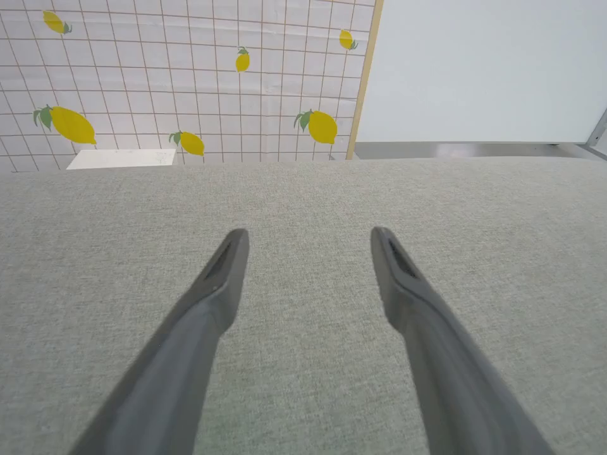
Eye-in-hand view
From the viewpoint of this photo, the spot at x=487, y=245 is 22.9 cm away.
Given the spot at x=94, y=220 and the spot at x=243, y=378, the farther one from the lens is the spot at x=94, y=220.
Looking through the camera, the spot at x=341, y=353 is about 15.2 cm away.
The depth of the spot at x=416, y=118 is 100.3 cm.
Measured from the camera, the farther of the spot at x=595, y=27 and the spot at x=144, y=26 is the spot at x=595, y=27.
